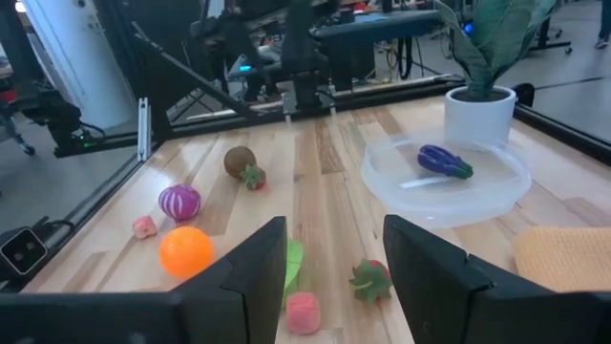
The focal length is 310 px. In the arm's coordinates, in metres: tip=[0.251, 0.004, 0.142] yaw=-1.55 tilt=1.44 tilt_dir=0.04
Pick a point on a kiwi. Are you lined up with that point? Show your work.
Kiwi: at (241, 158)
Going straight down, the gripper lands: below the image
Error right in the image ≈ -0.133 m
Error up in the image ≈ 0.358 m
Image right, in the arm's axes = (cos(yaw), sin(yaw)) = (cos(-1.55), sin(-1.55)) = (0.021, -1.000)
Image up, in the arm's axes = (-sin(yaw), cos(yaw)) = (1.000, 0.021)
Move = error right * image right + error up * image up = -0.133 * (0.021, -1.000) + 0.358 * (1.000, 0.021) = (0.355, 0.141) m
Target = tip + move = (0.251, 0.004) + (0.355, 0.141) = (0.606, 0.145) m
Length of the move = sqrt(0.355^2 + 0.141^2) = 0.382 m
Lined up (within 0.02 m)? 0.382 >= 0.02, so no
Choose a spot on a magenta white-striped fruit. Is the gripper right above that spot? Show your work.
Magenta white-striped fruit: at (179, 197)
Going straight down, the gripper lands: below the image
Error right in the image ≈ -0.197 m
Error up in the image ≈ 0.256 m
Image right, in the arm's axes = (cos(yaw), sin(yaw)) = (cos(-1.55), sin(-1.55)) = (0.021, -1.000)
Image up, in the arm's axes = (-sin(yaw), cos(yaw)) = (1.000, 0.021)
Move = error right * image right + error up * image up = -0.197 * (0.021, -1.000) + 0.256 * (1.000, 0.021) = (0.252, 0.202) m
Target = tip + move = (0.251, 0.004) + (0.252, 0.202) = (0.503, 0.206) m
Length of the move = sqrt(0.252^2 + 0.202^2) = 0.323 m
Lined up (within 0.02 m)? 0.323 >= 0.02, so no
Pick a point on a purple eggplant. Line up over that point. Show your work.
Purple eggplant: at (437, 161)
Going straight down, the gripper lands: below the image
Error right in the image ≈ 0.146 m
Error up in the image ≈ 0.278 m
Image right, in the arm's axes = (cos(yaw), sin(yaw)) = (cos(-1.55), sin(-1.55)) = (0.021, -1.000)
Image up, in the arm's axes = (-sin(yaw), cos(yaw)) = (1.000, 0.021)
Move = error right * image right + error up * image up = 0.146 * (0.021, -1.000) + 0.278 * (1.000, 0.021) = (0.281, -0.140) m
Target = tip + move = (0.251, 0.004) + (0.281, -0.140) = (0.532, -0.136) m
Length of the move = sqrt(0.281^2 + (-0.140)^2) = 0.314 m
Lined up before moving (within 0.02 m)? 0.314 >= 0.02, so no
